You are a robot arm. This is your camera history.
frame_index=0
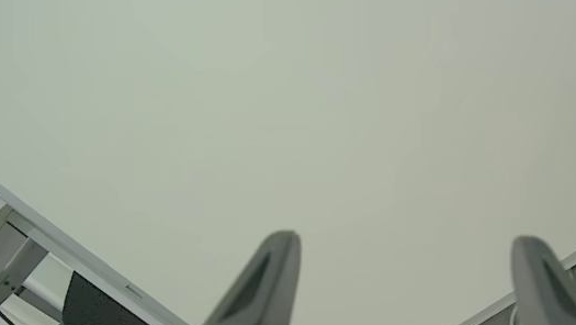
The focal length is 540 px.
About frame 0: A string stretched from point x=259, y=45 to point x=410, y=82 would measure 19.9 cm.
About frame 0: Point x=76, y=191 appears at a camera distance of 91.4 cm.
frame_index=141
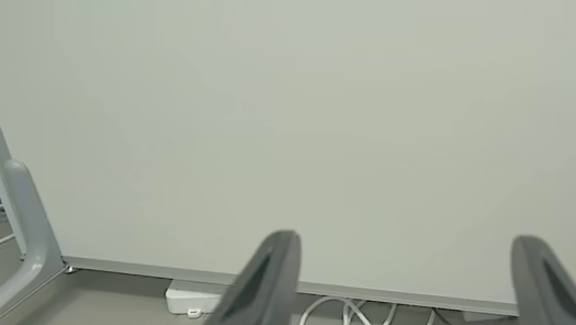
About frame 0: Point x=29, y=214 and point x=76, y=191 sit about 10.6 cm from each other.
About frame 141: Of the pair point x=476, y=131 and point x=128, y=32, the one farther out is point x=128, y=32.
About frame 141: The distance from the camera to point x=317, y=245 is 74.5 cm.
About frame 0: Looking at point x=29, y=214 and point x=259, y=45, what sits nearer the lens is point x=259, y=45.
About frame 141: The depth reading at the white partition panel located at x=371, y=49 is 60.9 cm.
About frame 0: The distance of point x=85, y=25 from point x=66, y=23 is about 2.5 cm.
